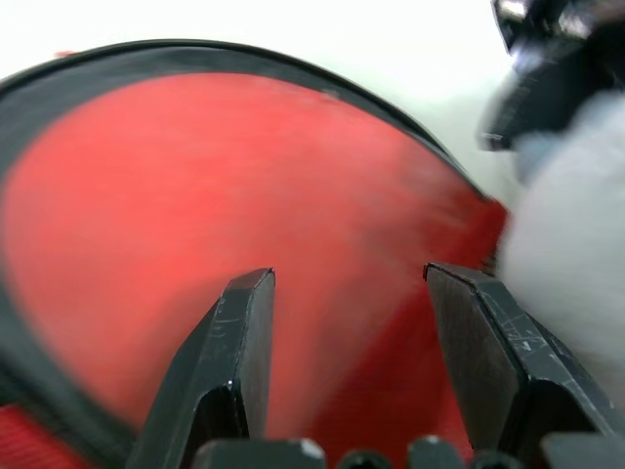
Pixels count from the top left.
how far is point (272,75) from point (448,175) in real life 9.7cm
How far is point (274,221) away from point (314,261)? 2.2cm
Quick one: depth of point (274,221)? 13.3cm
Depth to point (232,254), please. 12.1cm
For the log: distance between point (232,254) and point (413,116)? 14.3cm
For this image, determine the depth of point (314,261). 12.2cm
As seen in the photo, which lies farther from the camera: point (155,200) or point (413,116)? Point (413,116)
